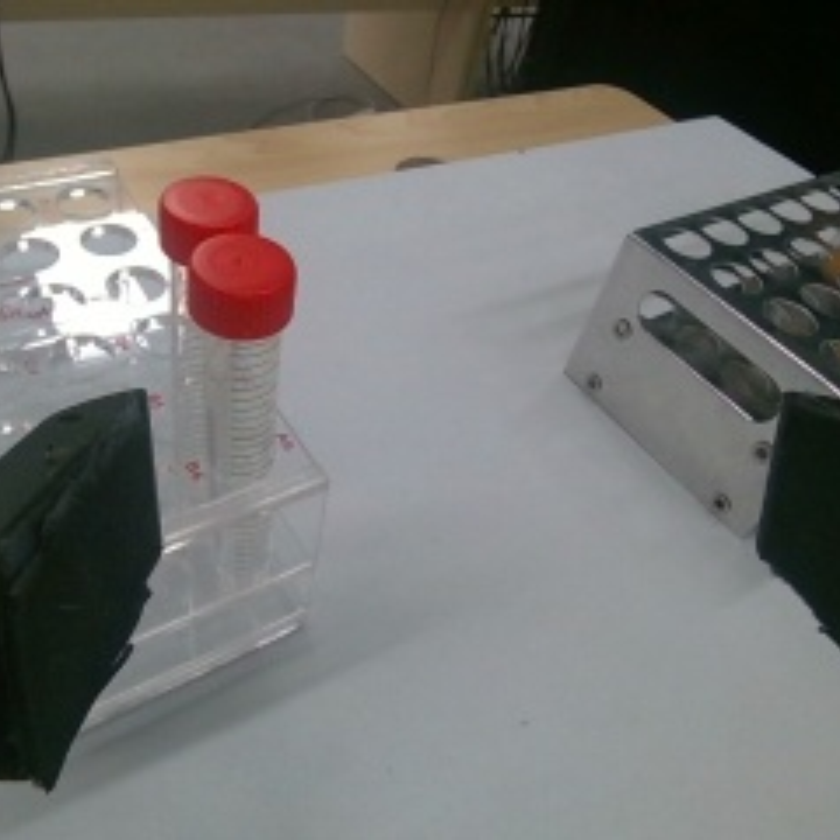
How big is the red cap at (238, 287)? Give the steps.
Real size: about 1.9 cm
Edge pixels: (190, 287), (292, 287)
Size in pixels = 292 - 190 = 102 px
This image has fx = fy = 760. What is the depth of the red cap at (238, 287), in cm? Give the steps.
Depth = focal length * real size / size in pixels = 760 * 1.9 / 102 = 14.2 cm
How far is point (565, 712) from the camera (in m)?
0.227
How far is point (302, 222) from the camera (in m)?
0.383
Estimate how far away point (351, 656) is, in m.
0.229
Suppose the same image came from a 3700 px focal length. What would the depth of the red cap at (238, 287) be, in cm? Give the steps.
Depth = focal length * real size / size in pixels = 3700 * 1.9 / 102 = 68.9 cm
